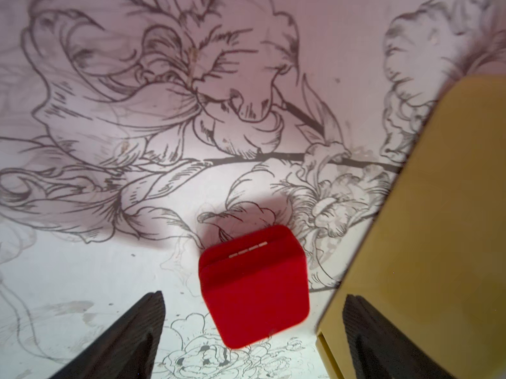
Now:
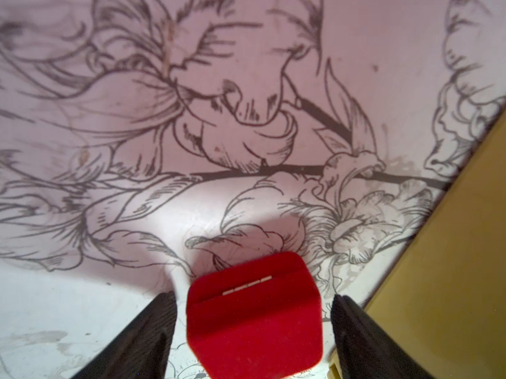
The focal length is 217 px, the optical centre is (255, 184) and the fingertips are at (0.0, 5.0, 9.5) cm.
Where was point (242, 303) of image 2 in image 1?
[244, 262]
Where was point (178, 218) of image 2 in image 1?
[193, 196]
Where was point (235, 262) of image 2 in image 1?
[236, 235]
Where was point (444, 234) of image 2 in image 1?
[401, 210]
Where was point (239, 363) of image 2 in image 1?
[242, 315]
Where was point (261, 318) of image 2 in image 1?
[260, 272]
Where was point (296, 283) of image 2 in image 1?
[287, 245]
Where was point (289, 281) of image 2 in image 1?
[281, 243]
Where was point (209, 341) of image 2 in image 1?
[218, 292]
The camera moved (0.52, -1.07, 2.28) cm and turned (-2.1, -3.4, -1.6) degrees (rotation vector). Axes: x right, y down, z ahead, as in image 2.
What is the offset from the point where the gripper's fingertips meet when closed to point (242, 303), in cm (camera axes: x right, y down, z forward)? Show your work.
In image 1: (244, 262)
Lens distortion: small
Corrected for the turn = (244, 262) rotated by (2.1, 3.4, 1.6) degrees = (255, 253)
Shift in y = 253 - 303 = -50 px
Pixels from centre = 253 - 184 = 69 px
Depth = (focal length · move down - pixels from centre · move ahead) / shift = (217 · (-1.07) - 69 · 2.28) / (-50) = (-232.19 - 157.32) / (-50) = -389.51 / (-50) = 7.8 cm
Right of the camera ≈ -0.5 cm
Down from the camera ≈ 4.0 cm
From the fingertips = (right, down, depth) - fingertips = (-0.5, 4.0, 7.8) - (0.0, 5.0, 9.5) = (-0.5, -1.0, -1.7) cm
Between the fingers? maybe
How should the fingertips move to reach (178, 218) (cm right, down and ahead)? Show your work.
In image 1: (193, 196)
Lens distortion: small
Corrected for the turn = (193, 196) rotated by (2.1, 3.4, 1.6) degrees = (207, 186)
Shift in y = 186 - 218 = -32 px
Pixels from centre = 186 - 184 = 2 px
Depth = (focal length · move down - pixels from centre · move ahead) / shift = (217 · (-1.07) - 2 · 2.28) / (-32) = (-232.19 - 4.56) / (-32) = -236.75 / (-32) = 7.4 cm
Right of the camera = (x - centre x) · depth / focal length = (178 - 255) · 7.4 / 217 = -2.6 cm
Down from the camera = (y - centre y) · depth / focal length = (218 - 184) · 7.4 / 217 = 1.2 cm
From the fingertips = (right, down, depth) - fingertips = (-2.6, 1.2, 7.4) - (0.0, 5.0, 9.5) = (-2.6, -3.8, -2.1) cm
Between the fingers? no
